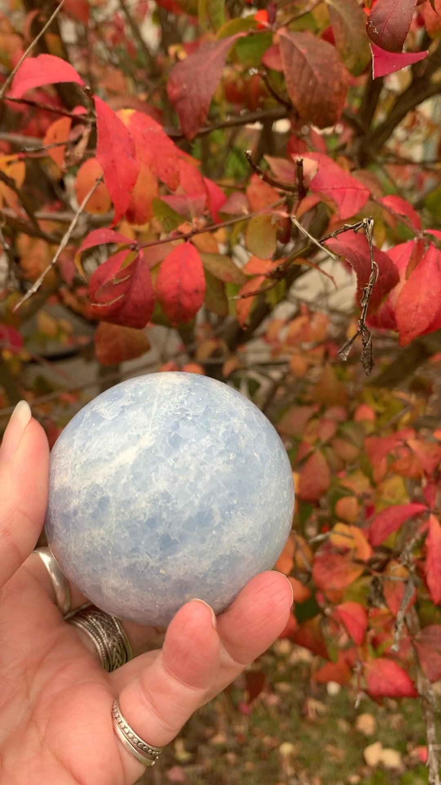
Lengthwise, the silver ring at (103,636) comes in at around 2.4 cm.
A grasp on the polished stone sphere at (168,497) requires a jaw opening of about 6.5 cm.
The distance from the camera to the silver ring at (103,636) comes out to 25.6 cm.
The distance between the lens and the polished stone sphere at (168,497) is 18.6 cm.
